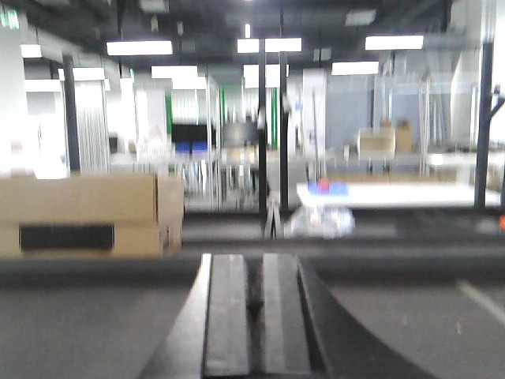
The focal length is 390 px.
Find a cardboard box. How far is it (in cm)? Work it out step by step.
Location: (114, 199)
Endpoints: (91, 176), (92, 223)
Span in the image = sqrt((92 - 91)^2 + (223 - 176)^2) = 47 px
Real span: about 11.8 cm
Depth = focal length * real span / span in the image = 390 * 11.8 / 47 = 97.9 cm
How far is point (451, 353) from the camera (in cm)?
67.2
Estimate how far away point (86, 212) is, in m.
0.981
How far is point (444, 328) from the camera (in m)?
0.750
